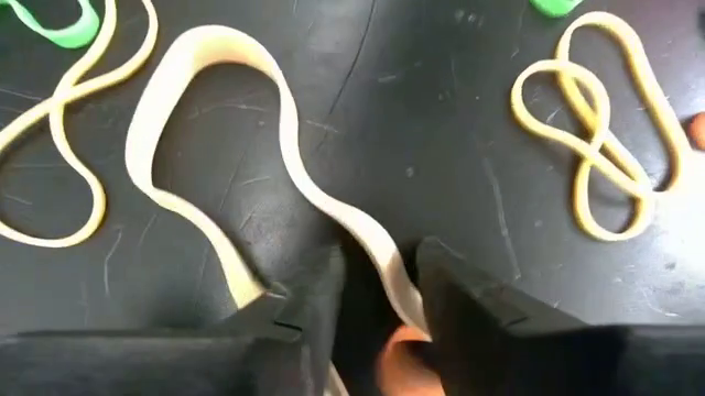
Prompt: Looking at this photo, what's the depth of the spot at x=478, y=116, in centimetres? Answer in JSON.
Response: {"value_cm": 12.2}

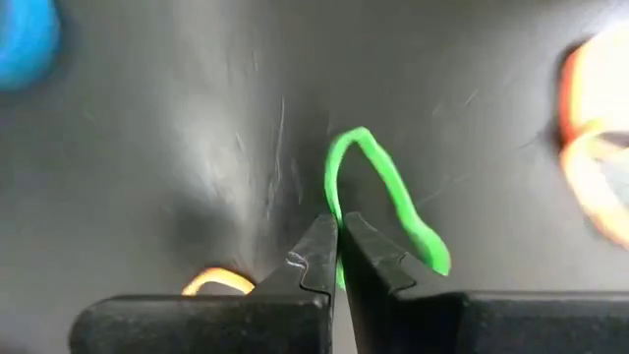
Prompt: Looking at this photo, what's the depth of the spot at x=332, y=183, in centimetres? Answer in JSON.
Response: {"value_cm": 12.2}

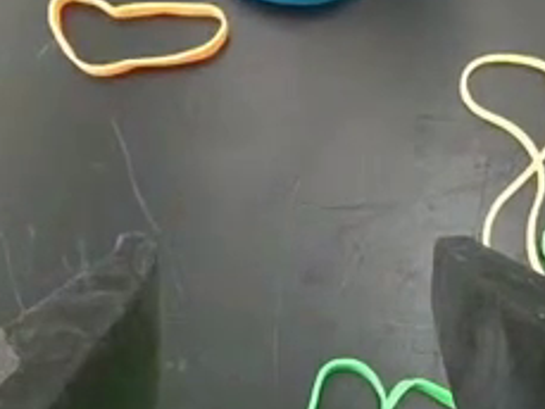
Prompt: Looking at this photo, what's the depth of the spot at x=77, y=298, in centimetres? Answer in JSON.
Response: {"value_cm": 8.4}

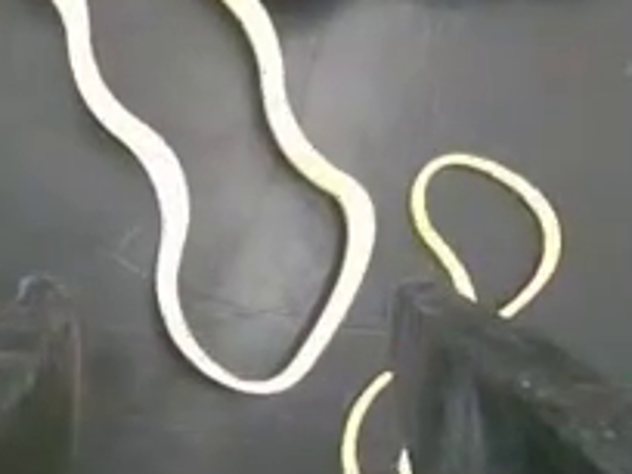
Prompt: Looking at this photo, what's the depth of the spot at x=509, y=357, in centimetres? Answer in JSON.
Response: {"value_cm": 8.7}

